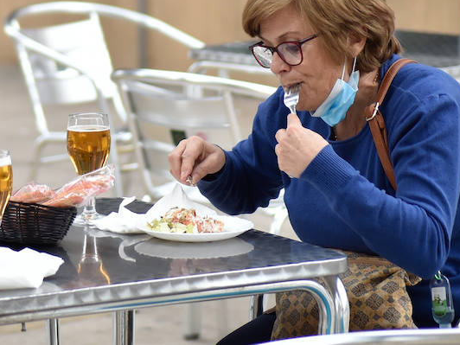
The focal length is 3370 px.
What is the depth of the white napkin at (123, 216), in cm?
507.0
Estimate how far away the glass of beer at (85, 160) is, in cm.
510.5
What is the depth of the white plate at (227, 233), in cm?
493.0
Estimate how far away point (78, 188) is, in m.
4.980
